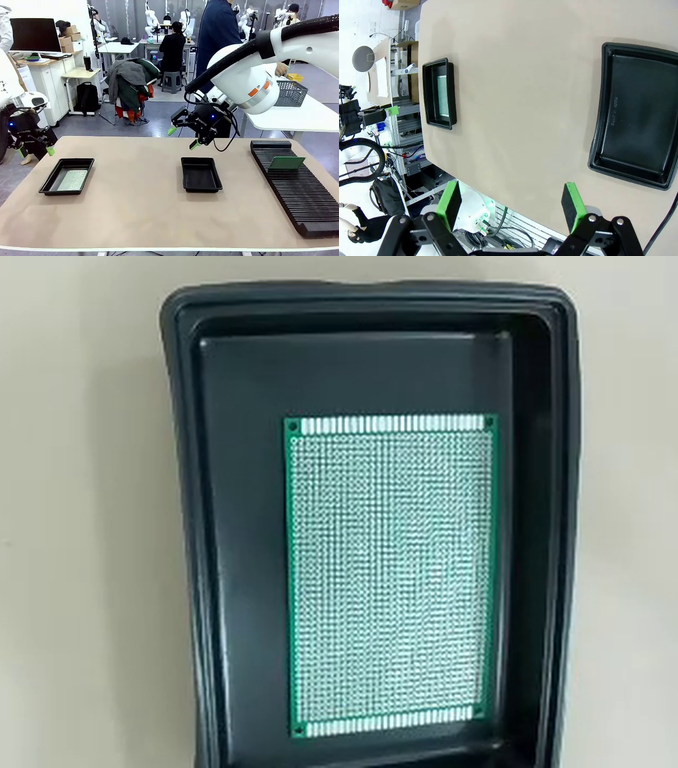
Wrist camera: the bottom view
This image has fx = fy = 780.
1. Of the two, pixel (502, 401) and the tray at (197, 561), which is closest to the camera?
The tray at (197, 561) is closer to the camera.
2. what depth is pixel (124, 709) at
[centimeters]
27.2 cm or so.
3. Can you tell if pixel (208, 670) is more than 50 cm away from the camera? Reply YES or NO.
NO.
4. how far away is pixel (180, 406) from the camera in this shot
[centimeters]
It's roughly 22.8 cm from the lens.
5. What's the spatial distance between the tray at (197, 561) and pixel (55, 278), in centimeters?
About 10.7 cm.
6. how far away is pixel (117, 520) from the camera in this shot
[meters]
Looks like 0.260 m.
